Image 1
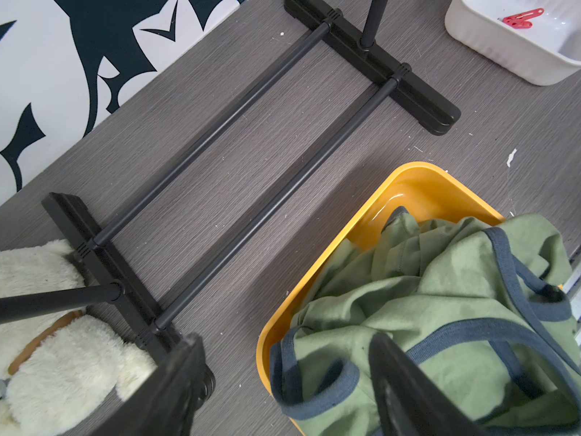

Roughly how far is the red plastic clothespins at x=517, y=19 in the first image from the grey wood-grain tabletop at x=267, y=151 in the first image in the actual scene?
about 518 mm
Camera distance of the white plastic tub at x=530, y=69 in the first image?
about 420 mm
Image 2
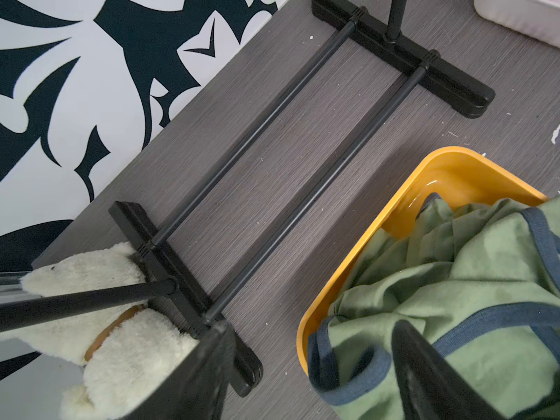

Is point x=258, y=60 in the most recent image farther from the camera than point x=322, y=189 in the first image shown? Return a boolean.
true
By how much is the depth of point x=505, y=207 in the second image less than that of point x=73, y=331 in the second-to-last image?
93 mm
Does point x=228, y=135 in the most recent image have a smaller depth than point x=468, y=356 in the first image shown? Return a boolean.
false
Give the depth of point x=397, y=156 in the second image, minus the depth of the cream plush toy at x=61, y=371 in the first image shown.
91 mm
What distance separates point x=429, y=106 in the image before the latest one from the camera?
about 400 mm
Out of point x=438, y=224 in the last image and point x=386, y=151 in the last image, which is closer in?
point x=438, y=224 in the last image
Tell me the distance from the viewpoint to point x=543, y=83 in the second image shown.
about 333 mm
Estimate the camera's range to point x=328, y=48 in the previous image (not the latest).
about 458 mm
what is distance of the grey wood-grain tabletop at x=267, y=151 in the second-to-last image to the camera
about 425 mm
